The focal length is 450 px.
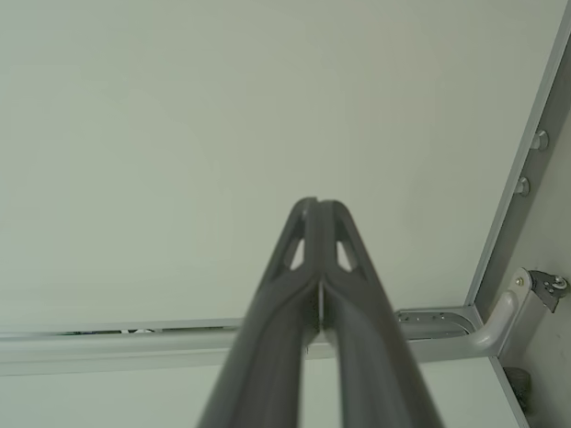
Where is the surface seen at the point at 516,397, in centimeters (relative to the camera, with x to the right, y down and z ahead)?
(40.5, 32.1, 79.0)

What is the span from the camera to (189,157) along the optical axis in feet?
2.341

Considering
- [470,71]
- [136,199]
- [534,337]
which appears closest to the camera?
[470,71]

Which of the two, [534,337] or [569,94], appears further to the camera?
[534,337]

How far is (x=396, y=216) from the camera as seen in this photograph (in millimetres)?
809

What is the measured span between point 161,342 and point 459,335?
23.36 inches

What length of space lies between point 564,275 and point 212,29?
0.687 m

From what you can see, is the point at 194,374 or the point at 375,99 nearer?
the point at 375,99

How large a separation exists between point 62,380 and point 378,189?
2.041 ft

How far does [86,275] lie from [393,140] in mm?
602

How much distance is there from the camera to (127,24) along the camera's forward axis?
584mm

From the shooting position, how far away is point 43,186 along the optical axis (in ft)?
2.367

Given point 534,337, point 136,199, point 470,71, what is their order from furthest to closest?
point 534,337
point 136,199
point 470,71

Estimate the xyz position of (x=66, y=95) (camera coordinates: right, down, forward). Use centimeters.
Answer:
(-31.0, -16.8, 63.5)

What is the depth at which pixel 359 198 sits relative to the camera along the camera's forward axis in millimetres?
779

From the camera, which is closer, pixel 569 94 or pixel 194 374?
pixel 569 94

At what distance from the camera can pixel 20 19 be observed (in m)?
0.568

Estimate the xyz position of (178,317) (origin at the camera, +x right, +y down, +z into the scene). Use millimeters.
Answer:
(-213, 207, 934)

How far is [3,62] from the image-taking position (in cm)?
59.8

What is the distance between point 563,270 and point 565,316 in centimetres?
7.8

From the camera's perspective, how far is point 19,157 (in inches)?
27.06

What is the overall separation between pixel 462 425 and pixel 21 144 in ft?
2.706

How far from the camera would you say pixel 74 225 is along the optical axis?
0.774 meters
